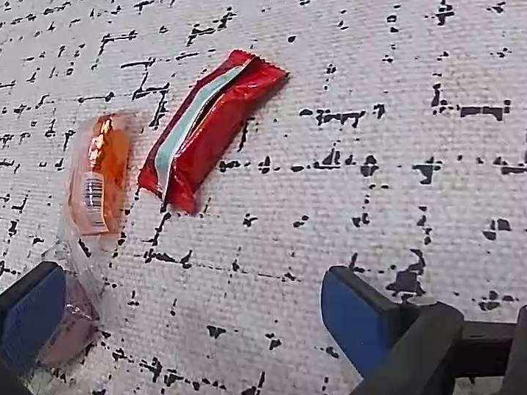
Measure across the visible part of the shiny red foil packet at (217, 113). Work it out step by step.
Physical size ≈ 6.7 cm
Edge pixels: (159, 197), (257, 57)
Apparent size = √((257 − 159)² + (197 − 57)²) = 171 px
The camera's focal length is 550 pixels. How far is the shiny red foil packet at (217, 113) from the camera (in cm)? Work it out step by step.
Depth = focal length × physical size ÷ apparent size = 550 × 6.7 ÷ 171 = 21.5 cm
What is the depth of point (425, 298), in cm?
13.9
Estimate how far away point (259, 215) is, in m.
0.189
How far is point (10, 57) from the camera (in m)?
0.381
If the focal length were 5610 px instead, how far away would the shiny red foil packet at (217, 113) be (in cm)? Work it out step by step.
Depth = focal length × physical size ÷ apparent size = 5610 × 6.7 ÷ 171 = 219.8 cm
